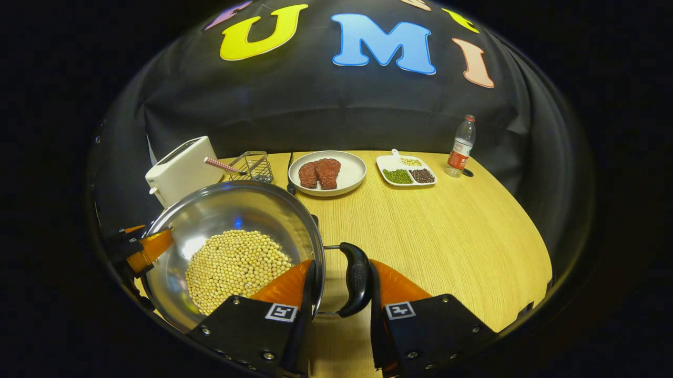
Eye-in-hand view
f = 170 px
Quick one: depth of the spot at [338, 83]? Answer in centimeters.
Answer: 43.8cm.
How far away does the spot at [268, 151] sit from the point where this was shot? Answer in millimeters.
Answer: 603mm.
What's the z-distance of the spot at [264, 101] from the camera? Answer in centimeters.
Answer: 46.7cm.
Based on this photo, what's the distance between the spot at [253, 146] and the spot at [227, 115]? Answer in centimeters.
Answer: 18.8cm.
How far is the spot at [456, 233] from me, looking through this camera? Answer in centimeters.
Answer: 28.7cm.
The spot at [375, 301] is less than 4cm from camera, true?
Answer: No.
